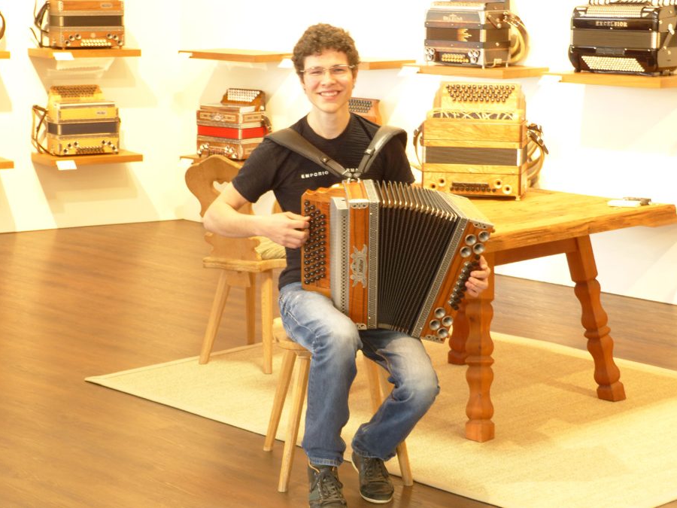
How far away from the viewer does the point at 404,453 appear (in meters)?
3.06

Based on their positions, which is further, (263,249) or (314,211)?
(263,249)

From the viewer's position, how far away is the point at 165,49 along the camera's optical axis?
746 cm

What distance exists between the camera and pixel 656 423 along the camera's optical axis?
141 inches

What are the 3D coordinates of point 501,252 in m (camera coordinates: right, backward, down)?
(0.51, -3.56, 0.00)

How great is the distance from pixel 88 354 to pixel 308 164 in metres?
1.66

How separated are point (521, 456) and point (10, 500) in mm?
1427

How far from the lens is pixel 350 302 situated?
283 centimetres

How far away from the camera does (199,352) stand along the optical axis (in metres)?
4.38

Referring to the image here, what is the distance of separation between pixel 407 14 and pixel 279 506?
12.3 ft

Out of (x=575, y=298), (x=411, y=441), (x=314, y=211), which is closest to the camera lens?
(x=314, y=211)

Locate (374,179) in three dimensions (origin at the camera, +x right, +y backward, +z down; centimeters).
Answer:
(10, -309, -20)

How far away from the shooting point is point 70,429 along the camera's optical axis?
11.4 ft

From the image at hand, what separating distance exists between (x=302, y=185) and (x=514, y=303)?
2411 millimetres

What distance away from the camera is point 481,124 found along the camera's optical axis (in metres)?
3.77

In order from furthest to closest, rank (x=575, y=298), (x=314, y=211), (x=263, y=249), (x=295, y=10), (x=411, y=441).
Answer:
(x=295, y=10)
(x=575, y=298)
(x=263, y=249)
(x=411, y=441)
(x=314, y=211)

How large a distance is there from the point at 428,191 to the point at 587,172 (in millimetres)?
2740

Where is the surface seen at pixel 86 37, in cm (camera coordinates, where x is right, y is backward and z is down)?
(-150, -676, -129)

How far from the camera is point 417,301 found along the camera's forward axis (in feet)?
9.32

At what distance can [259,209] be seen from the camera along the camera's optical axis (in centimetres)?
711

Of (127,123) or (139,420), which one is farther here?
(127,123)

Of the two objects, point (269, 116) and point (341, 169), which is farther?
point (269, 116)

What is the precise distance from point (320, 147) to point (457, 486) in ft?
3.26
